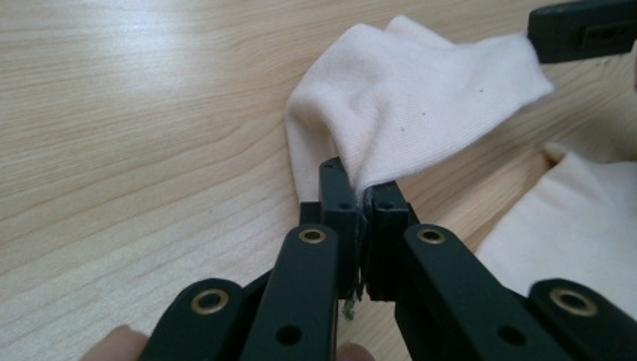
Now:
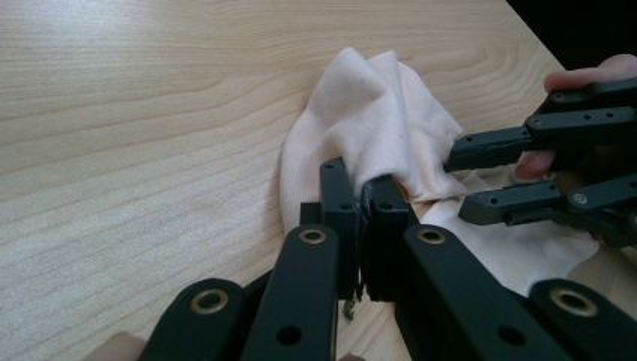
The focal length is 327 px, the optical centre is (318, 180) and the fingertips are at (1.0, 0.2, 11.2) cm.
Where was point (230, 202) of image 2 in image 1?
[255, 256]
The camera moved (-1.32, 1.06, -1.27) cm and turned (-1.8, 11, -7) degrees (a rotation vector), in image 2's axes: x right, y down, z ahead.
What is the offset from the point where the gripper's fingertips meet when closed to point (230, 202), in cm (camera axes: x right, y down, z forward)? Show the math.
Match in image 1: (255, 256)
Lens distortion: small
Corrected for the turn = (255, 256) rotated by (1.8, -11, 7) degrees = (178, 237)
Disparity in x = 178 - 230 = -52 px
Pixels from centre = 178 - 318 = -140 px
Depth = (focal length * move right - pixels from centre * move ahead) / disparity = (327 * (-1.32) - (-140) * (-1.27)) / (-52) = (-431.64 - 177.8) / (-52) = -609.44 / (-52) = 11.7 cm
Right of the camera = (x - centre x) * depth / focal length = (230 - 318) * 11.7 / 327 = -3.1 cm
Down from the camera = (y - centre y) * depth / focal length = (202 - 180) * 11.7 / 327 = 0.8 cm
From the fingertips = (right, down, depth) - fingertips = (-3.1, 0.8, 11.7) - (1.0, 0.2, 11.2) = (-4.1, 0.6, 0.5) cm
If I closed now, would that point be between the fingertips? maybe
